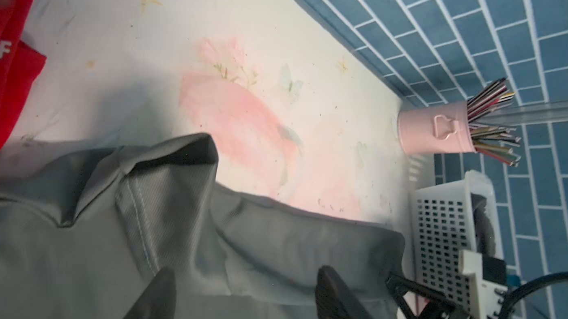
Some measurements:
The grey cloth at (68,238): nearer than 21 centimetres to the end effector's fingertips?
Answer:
Yes
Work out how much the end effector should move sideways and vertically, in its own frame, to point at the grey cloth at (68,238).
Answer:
Left: 11.4 centimetres; down: 5.7 centimetres
